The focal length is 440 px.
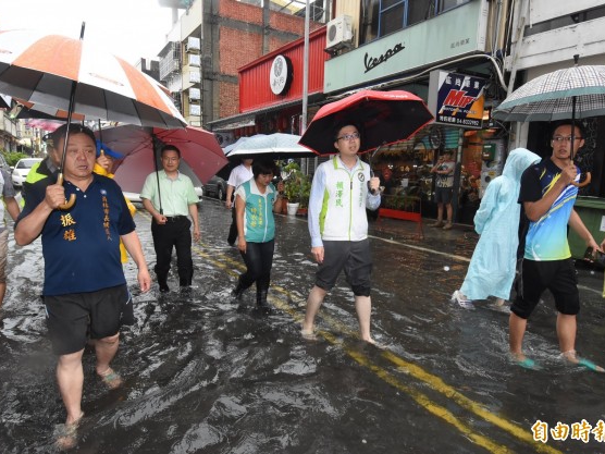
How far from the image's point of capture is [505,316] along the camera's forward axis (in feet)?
16.0

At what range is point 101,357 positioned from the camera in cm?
310

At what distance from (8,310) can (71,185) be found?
298 cm

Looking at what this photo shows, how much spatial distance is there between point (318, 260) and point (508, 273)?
247 cm

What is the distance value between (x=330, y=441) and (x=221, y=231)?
844cm

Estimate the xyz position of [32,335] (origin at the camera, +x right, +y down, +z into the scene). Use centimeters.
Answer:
(-250, 101, 407)

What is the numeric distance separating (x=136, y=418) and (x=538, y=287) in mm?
3046

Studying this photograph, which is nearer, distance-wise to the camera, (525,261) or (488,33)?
(525,261)

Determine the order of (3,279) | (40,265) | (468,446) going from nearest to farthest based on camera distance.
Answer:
(468,446) → (3,279) → (40,265)

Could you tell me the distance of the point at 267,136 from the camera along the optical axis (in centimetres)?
677

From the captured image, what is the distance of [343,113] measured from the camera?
392 centimetres

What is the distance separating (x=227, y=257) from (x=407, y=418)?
5329mm

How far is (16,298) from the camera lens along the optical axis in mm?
5145

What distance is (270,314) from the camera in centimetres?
479

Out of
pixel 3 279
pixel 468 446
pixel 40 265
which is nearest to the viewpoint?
pixel 468 446

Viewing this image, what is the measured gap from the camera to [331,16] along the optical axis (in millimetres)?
17515

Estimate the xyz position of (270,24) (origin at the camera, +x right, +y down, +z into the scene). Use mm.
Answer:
(-2281, -14388, 31202)

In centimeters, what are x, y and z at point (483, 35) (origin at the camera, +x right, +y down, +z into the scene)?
(427, -451, 1034)

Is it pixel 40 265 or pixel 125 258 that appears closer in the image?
pixel 125 258

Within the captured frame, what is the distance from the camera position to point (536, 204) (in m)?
3.28

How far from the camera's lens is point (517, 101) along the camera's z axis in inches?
139

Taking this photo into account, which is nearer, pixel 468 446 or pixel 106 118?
pixel 468 446

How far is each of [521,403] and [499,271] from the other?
217cm
